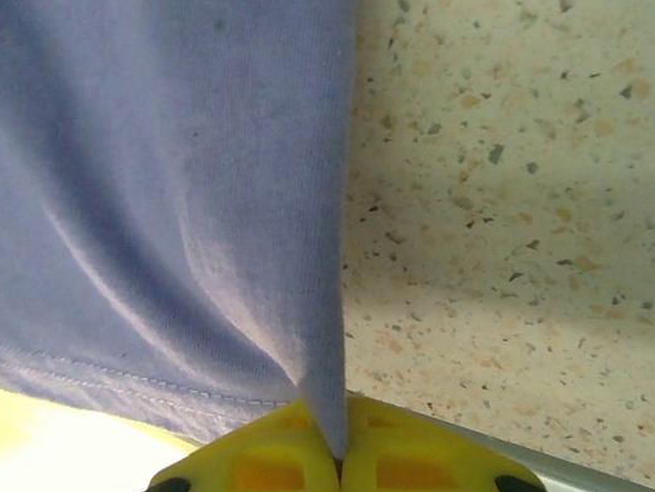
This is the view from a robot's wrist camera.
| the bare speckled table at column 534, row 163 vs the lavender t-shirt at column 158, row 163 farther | The lavender t-shirt |
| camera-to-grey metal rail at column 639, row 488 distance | 11.6 cm |
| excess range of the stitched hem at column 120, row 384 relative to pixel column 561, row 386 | 8.1 cm |
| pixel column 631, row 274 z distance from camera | 9.5 cm |
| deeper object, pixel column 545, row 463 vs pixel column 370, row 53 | Pixel column 545, row 463 |
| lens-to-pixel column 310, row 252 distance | 10.4 cm |
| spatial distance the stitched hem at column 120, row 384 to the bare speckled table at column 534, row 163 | 17.3 cm |
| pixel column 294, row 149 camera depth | 10.2 cm |
